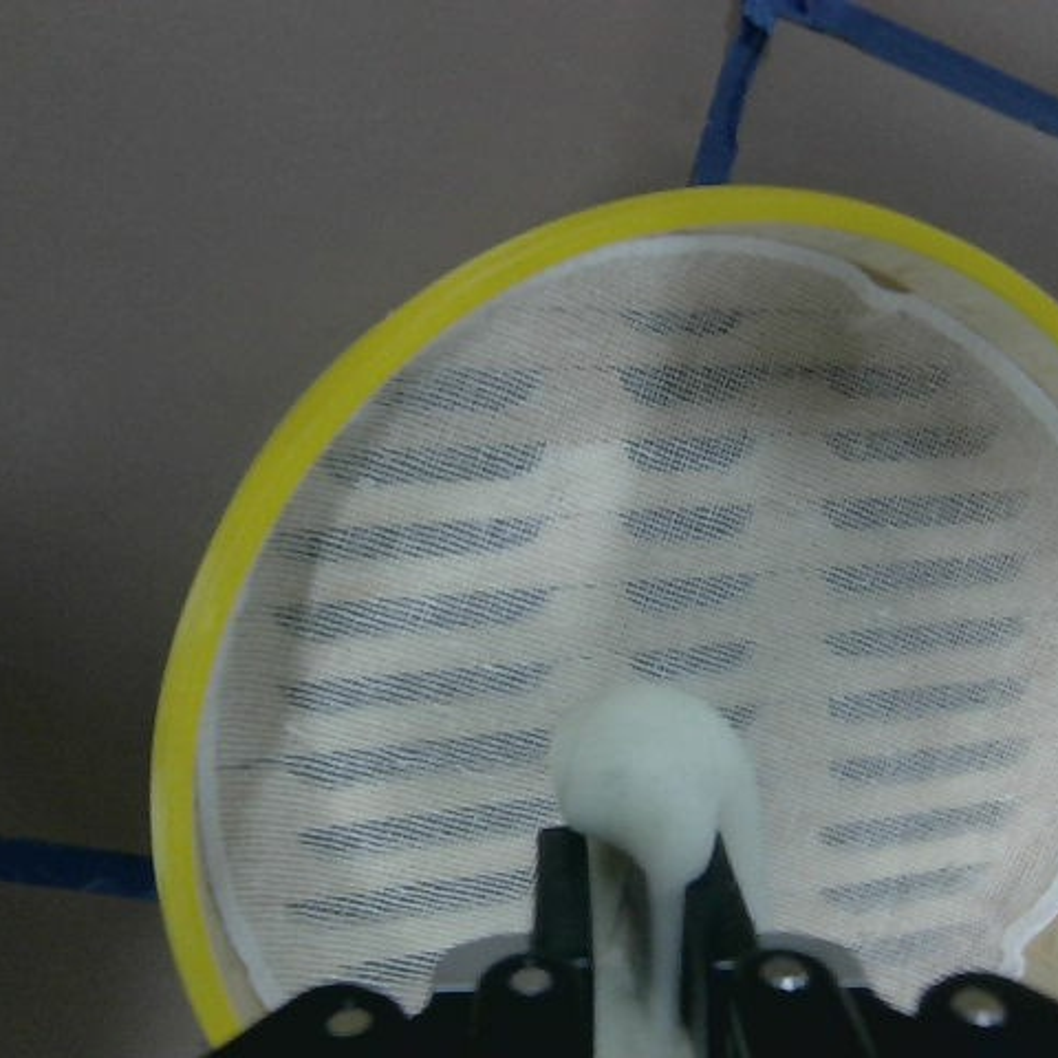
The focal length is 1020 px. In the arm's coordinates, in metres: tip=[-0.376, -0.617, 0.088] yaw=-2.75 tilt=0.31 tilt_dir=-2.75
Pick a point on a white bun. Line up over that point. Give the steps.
White bun: pixel (651, 774)
Going straight down, the gripper lands at: (629, 899)
Offset right in the picture ≈ 0.006 m
Offset up in the picture ≈ 0.018 m
Picture right, in the arm's axes = (cos(yaw), sin(yaw)) = (cos(-2.75), sin(-2.75)) = (-0.924, -0.382)
Picture up, in the arm's axes = (-sin(yaw), cos(yaw)) = (0.382, -0.924)
Move = offset right × picture right + offset up × picture up = 0.006 × (-0.924, -0.382) + 0.018 × (0.382, -0.924) = (0.001, -0.019) m
Goal = tip + move = (-0.376, -0.617) + (0.001, -0.019) = (-0.375, -0.636) m
Distance to move = √(0.001² + (-0.019)²) = 0.019 m
Lined up to begin with (within 0.02 m)? 0.019 < 0.02, so yes
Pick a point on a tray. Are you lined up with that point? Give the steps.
Tray: pixel (829, 549)
Going straight down, the gripper lands at: (629, 899)
Offset right in the picture ≈ 0.072 m
Offset up in the picture ≈ 0.045 m
Picture right, in the arm's axes = (cos(yaw), sin(yaw)) = (cos(-2.75), sin(-2.75)) = (-0.924, -0.382)
Picture up, in the arm's axes = (-sin(yaw), cos(yaw)) = (0.382, -0.924)
Move = offset right × picture right + offset up × picture up = 0.072 × (-0.924, -0.382) + 0.045 × (0.382, -0.924) = (-0.049, -0.069) m
Goal = tip + move = (-0.376, -0.617) + (-0.049, -0.069) = (-0.425, -0.686) m
Distance to move = √((-0.049)² + (-0.069)²) = 0.085 m
Lined up (within 0.02 m)? 0.085 ≥ 0.02, so no
